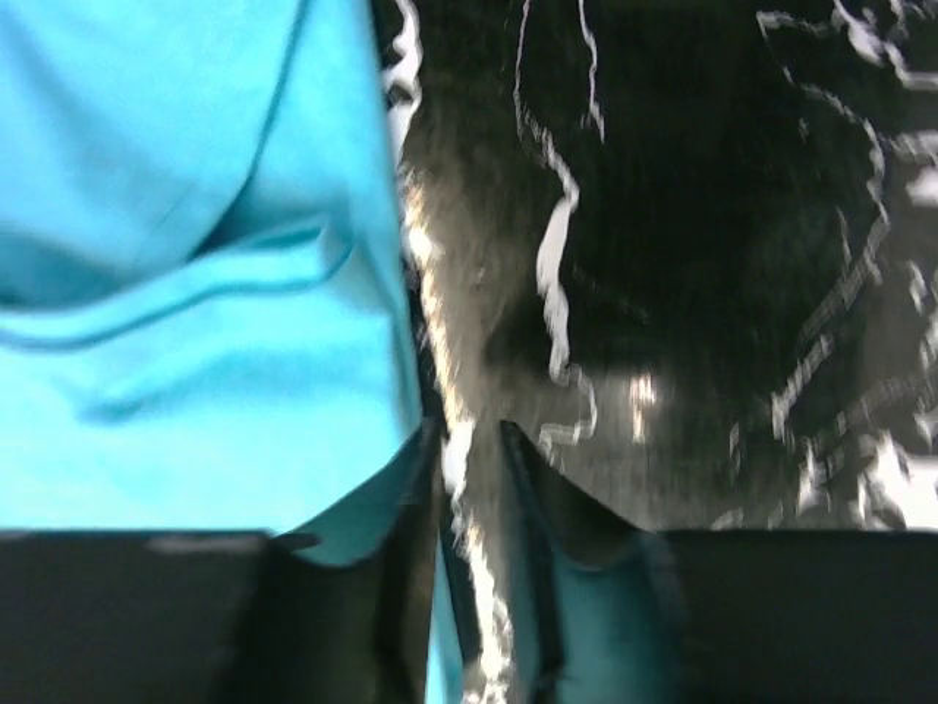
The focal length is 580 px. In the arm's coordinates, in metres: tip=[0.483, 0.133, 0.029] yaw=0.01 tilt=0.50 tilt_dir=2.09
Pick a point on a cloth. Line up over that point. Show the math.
Cloth: at (176, 294)
Going straight down, the gripper lands at: (488, 394)
Error right in the picture ≈ -0.076 m
Error up in the picture ≈ 0.034 m
Picture right, in the arm's axes = (cos(yaw), sin(yaw)) = (cos(0.01), sin(0.01)) = (1.000, 0.010)
Picture up, in the arm's axes = (-sin(yaw), cos(yaw)) = (-0.010, 1.000)
Move = error right × picture right + error up × picture up = -0.076 × (1.000, 0.010) + 0.034 × (-0.010, 1.000) = (-0.076, 0.033) m
Target = tip + move = (0.483, 0.133) + (-0.076, 0.033) = (0.407, 0.166) m
Length of the move = √((-0.076)² + 0.033²) = 0.083 m
Lined up before moving (within 0.02 m)? 0.083 ≥ 0.02, so no
